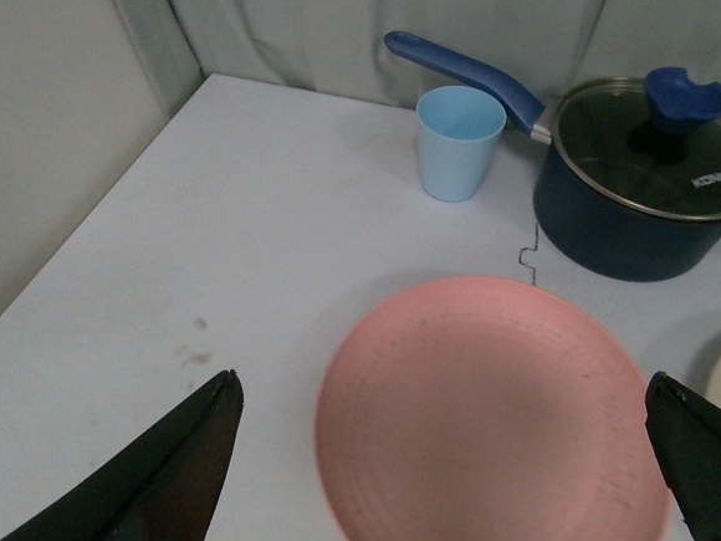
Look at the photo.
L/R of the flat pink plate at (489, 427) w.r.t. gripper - right
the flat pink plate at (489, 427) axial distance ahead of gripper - 165 mm
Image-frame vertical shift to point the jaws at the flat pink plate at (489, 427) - down
